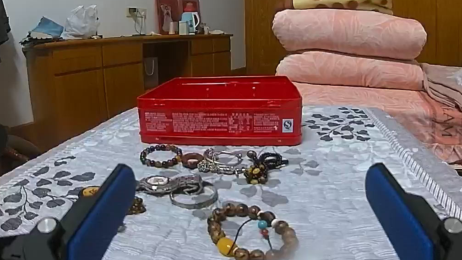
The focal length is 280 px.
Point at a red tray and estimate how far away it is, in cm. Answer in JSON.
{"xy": [253, 109], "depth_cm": 39.0}
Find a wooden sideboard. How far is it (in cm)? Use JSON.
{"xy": [80, 82], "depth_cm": 151.9}
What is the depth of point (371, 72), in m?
1.04
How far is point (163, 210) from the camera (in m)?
0.24
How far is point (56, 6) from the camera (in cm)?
166.7
